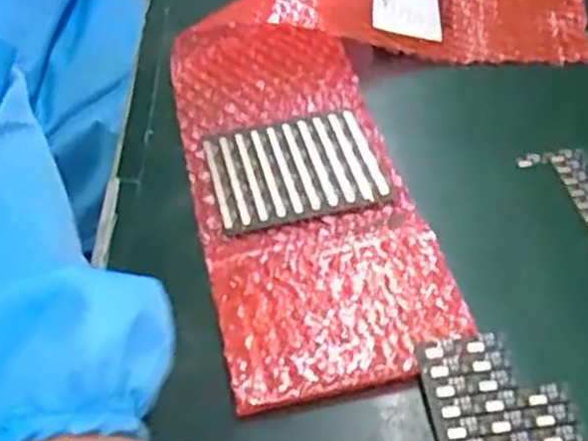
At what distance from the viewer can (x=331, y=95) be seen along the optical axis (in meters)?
0.519

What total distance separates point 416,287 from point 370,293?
0.91 inches

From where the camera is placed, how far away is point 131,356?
31.5cm

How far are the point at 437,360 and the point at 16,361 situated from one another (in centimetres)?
18.3

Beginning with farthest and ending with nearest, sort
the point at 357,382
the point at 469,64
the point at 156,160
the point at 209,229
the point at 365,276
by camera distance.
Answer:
the point at 469,64 → the point at 156,160 → the point at 209,229 → the point at 365,276 → the point at 357,382

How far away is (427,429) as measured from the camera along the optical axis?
345 millimetres

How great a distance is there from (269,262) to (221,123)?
0.131m

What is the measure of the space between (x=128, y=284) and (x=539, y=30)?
377mm

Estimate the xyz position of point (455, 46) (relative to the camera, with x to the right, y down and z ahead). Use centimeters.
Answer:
(11.2, -12.1, 55.0)

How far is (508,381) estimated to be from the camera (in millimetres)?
354

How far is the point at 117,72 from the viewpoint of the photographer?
32.87 inches

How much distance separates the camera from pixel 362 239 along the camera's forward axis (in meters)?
0.421

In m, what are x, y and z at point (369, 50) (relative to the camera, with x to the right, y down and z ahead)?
(0.052, -0.117, 0.544)

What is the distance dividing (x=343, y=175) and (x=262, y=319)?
0.117 m

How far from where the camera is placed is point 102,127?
0.801m

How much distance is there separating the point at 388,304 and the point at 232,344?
7.9 centimetres

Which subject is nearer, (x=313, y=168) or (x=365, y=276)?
(x=365, y=276)

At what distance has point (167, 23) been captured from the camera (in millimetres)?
591

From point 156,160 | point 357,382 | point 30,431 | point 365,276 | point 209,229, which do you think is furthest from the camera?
point 156,160

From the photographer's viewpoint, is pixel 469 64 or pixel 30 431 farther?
pixel 469 64

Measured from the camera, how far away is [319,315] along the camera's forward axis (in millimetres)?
388

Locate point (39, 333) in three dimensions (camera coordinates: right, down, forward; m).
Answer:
(-0.097, 0.043, 0.300)

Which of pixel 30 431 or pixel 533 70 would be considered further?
pixel 533 70
